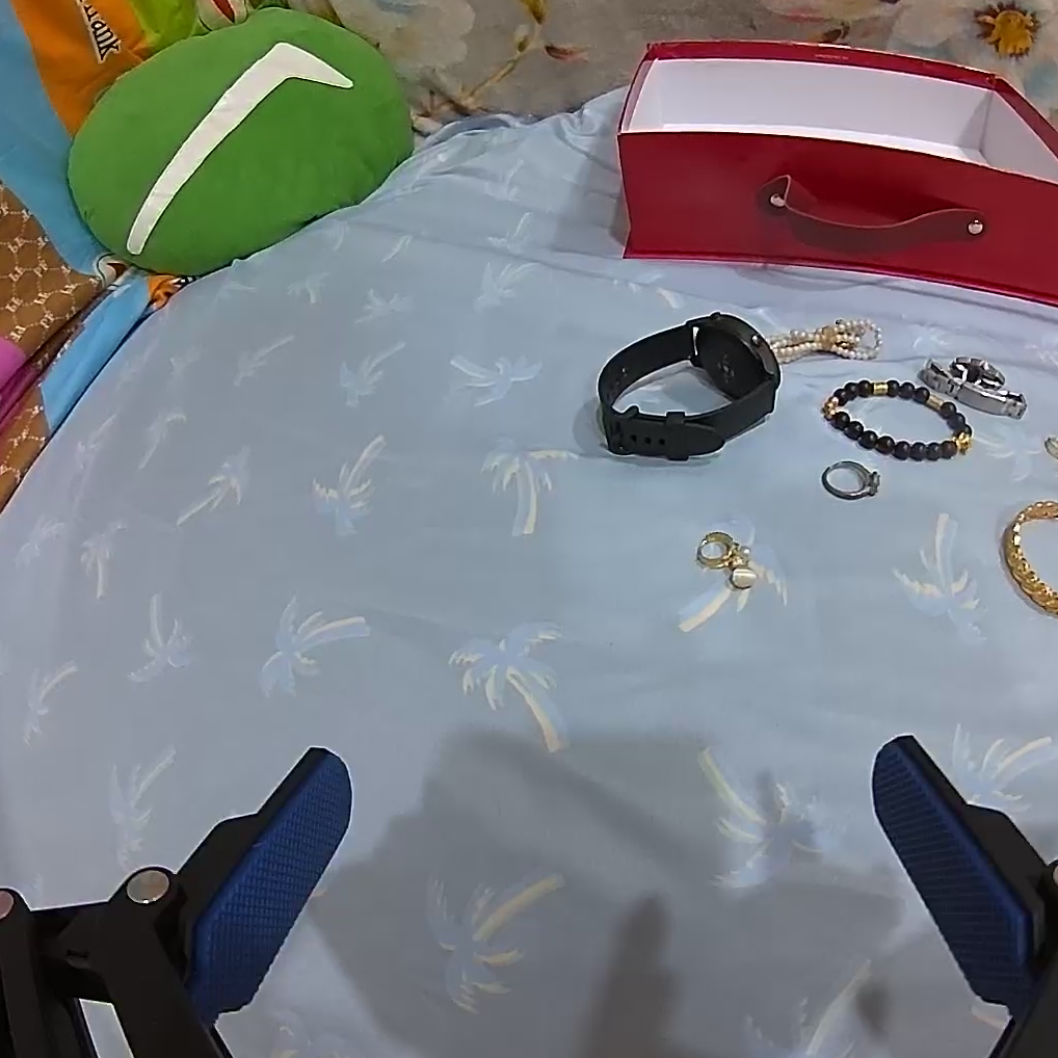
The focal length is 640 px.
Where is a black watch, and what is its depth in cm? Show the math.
Position in the image: (718, 342)
Opposite edges: (602, 424), (776, 357)
Span in pixels = √((776 - 602)² + (424 - 357)²) = 186 px
Actual span ≈ 8.0 cm
Distance from the camera = focal length × actual span / span in pixels = 640 × 8.0 / 186 = 27.5 cm
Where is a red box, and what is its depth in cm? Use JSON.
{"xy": [752, 150], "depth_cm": 30.8}
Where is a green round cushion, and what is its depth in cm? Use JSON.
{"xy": [273, 121], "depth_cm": 44.0}
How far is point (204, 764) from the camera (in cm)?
20.6
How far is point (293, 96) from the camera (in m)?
0.442
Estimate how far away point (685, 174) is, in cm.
33.1
